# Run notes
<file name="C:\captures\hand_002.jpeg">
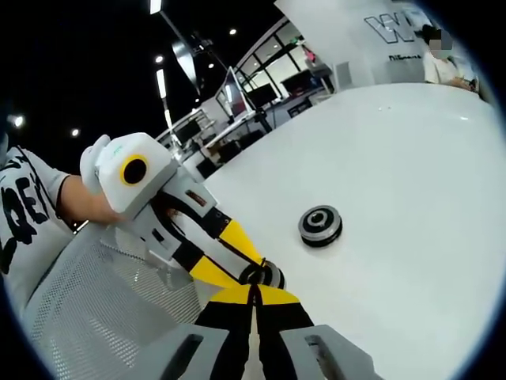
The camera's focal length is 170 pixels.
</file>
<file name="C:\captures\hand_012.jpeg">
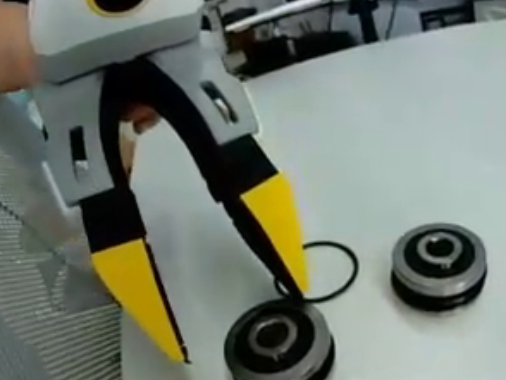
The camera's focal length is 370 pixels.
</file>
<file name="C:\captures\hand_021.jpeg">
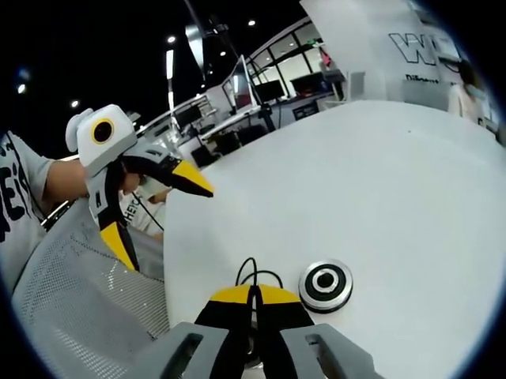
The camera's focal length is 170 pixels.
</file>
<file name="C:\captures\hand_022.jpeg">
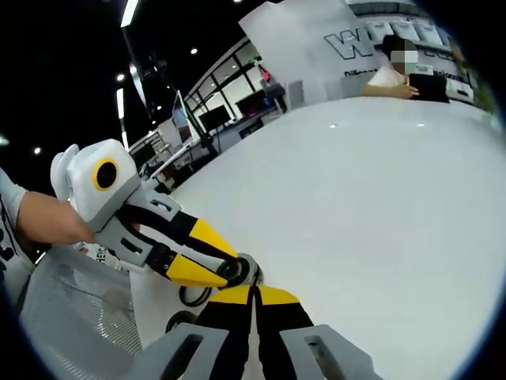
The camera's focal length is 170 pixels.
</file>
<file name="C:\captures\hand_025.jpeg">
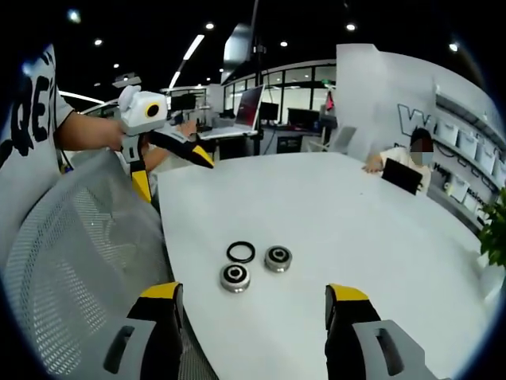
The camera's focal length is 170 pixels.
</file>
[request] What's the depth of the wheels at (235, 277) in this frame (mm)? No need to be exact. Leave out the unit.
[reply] 196
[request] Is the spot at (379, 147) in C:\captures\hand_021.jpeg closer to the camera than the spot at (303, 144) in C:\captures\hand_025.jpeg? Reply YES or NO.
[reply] YES.
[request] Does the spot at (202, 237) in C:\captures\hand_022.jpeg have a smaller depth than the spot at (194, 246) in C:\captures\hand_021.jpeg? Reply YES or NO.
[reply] YES.
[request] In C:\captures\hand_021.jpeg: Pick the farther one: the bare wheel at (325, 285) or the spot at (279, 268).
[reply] spot at (279, 268)
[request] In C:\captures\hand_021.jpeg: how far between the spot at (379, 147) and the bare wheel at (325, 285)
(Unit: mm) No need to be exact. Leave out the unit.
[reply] 292
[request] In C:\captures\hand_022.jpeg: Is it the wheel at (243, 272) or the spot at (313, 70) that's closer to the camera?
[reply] wheel at (243, 272)
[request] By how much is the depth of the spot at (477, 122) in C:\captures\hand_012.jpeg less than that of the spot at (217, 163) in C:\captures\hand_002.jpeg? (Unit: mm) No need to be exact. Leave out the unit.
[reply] 2757
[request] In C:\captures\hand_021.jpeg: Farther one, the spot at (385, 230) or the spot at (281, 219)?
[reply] spot at (281, 219)
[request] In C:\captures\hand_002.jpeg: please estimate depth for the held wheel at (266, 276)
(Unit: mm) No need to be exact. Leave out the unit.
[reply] 130
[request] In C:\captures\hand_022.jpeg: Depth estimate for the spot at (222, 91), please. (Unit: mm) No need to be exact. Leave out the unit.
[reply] 2848
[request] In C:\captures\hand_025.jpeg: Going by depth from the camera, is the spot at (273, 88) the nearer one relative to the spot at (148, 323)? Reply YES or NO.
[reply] NO.
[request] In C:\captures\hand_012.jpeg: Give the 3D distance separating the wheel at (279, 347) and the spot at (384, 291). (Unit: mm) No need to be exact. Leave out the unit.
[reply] 59
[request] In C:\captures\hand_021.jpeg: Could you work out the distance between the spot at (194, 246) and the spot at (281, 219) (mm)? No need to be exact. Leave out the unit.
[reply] 131
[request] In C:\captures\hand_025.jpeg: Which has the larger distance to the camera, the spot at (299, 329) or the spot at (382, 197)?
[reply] spot at (382, 197)
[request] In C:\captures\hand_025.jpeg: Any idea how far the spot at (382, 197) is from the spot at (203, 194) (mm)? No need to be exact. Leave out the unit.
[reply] 611
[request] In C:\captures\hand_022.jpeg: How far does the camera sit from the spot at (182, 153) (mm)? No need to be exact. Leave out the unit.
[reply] 594
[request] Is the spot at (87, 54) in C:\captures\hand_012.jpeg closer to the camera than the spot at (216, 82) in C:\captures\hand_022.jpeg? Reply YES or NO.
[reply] YES.
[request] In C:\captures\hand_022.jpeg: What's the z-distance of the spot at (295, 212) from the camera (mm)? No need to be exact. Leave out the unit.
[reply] 189
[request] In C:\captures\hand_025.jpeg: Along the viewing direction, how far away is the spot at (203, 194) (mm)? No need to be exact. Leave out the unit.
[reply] 425
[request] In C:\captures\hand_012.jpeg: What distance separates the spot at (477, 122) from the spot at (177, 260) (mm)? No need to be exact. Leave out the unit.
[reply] 255
